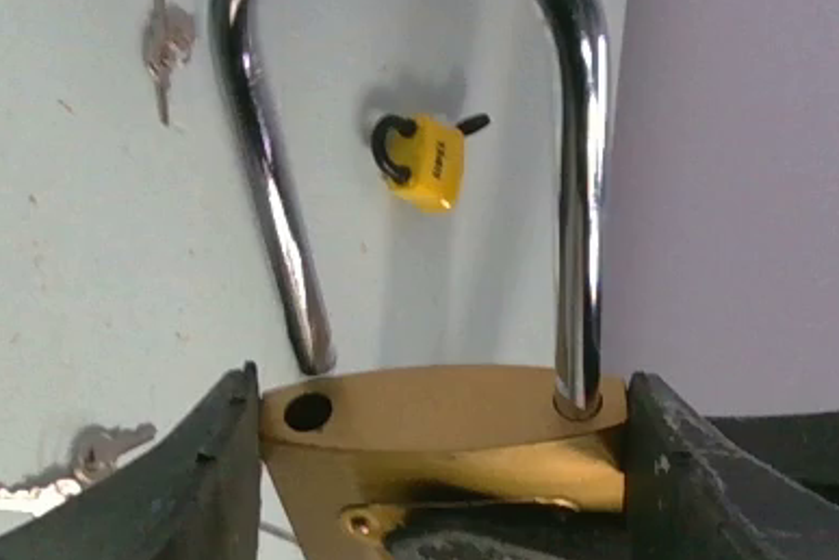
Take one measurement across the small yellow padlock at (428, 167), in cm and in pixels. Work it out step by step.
Physical size: about 5.0 cm
Edges: (428, 211), (430, 118)
Size in the image = sqrt((430 - 428)^2 + (211 - 118)^2) = 93 px
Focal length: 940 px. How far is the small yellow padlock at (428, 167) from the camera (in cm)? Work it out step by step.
Depth = focal length * physical size / size in the image = 940 * 5.0 / 93 = 50.5 cm
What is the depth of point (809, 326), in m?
0.783
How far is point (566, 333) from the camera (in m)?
0.131
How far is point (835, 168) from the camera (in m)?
0.777
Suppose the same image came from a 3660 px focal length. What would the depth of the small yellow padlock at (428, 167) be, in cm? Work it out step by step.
Depth = focal length * physical size / size in the image = 3660 * 5.0 / 93 = 196.8 cm
